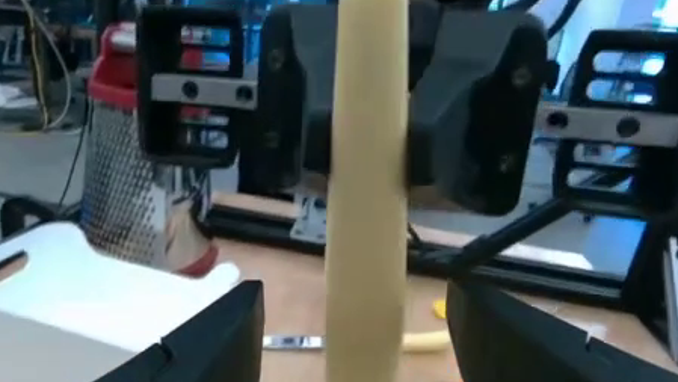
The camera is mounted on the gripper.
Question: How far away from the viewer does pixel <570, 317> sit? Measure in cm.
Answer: 58.7cm

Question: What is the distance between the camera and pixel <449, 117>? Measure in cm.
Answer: 10.9cm

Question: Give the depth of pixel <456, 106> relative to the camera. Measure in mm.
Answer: 114mm

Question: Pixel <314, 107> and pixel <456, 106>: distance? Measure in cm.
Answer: 3.8cm

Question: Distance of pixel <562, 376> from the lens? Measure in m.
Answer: 0.067m

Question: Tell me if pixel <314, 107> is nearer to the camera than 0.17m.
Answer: Yes

